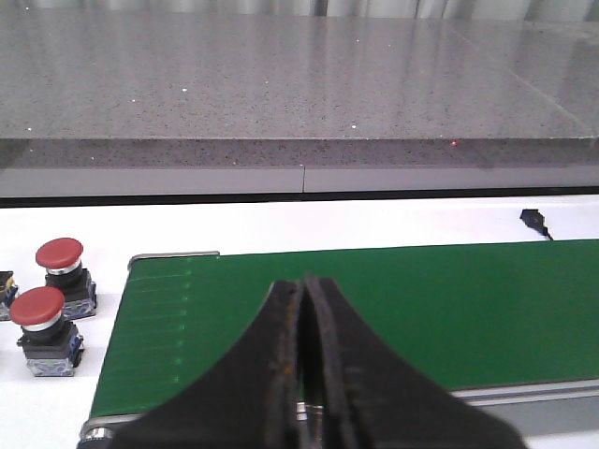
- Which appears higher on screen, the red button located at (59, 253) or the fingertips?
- The red button located at (59, 253).
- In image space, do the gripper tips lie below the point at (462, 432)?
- No.
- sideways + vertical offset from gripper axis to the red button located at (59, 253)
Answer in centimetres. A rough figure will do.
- 21 centimetres to the left and 11 centimetres down.
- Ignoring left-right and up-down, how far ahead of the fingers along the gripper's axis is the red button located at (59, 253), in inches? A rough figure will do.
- 11 inches.
